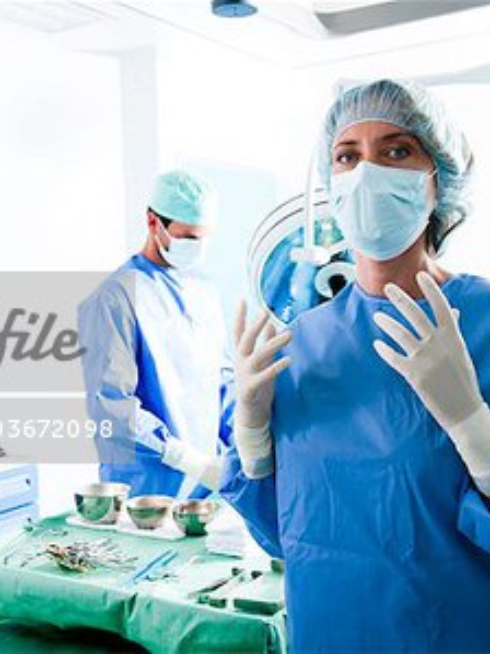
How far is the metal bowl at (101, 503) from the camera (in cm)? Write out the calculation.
Edges: (73, 497), (127, 497)
Actual size ≈ 15.4 cm
Size in the image = 127 - 73 = 54 px
Focal length ≈ 840 px
Depth = focal length * actual size / size in the image = 840 * 15.4 / 54 = 239.6 cm
